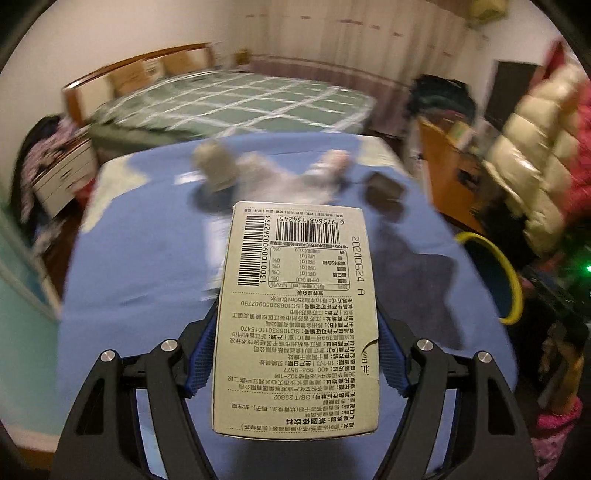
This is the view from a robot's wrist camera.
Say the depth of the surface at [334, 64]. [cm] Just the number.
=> 220
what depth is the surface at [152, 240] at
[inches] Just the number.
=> 10
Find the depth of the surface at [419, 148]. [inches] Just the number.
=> 51
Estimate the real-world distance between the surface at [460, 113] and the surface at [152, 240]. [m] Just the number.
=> 2.41
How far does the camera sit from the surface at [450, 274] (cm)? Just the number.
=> 26
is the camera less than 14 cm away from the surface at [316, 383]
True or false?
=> True.
